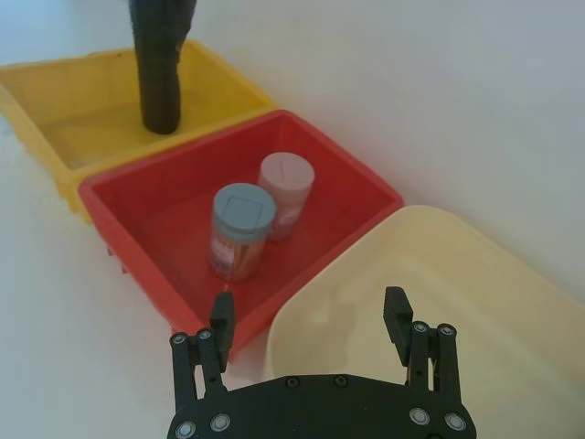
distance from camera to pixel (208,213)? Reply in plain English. Looking through the camera, pixel (208,213) is about 37.4 cm away.
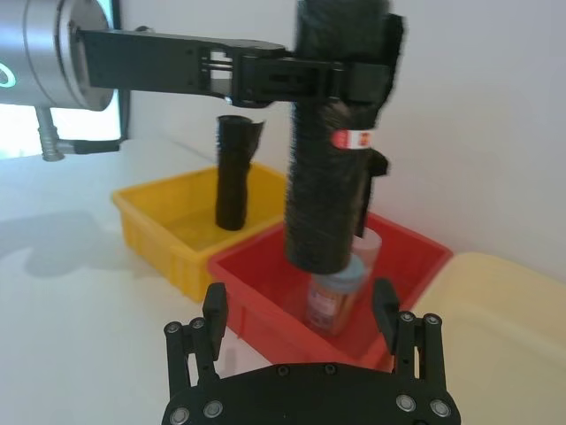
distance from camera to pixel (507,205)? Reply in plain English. Looking through the camera, pixel (507,205) is about 41.5 cm away.
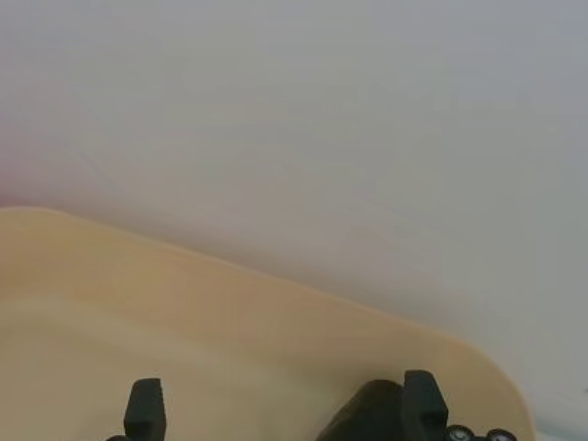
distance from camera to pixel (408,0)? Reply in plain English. Looking through the camera, pixel (408,0) is about 29.7 cm away.
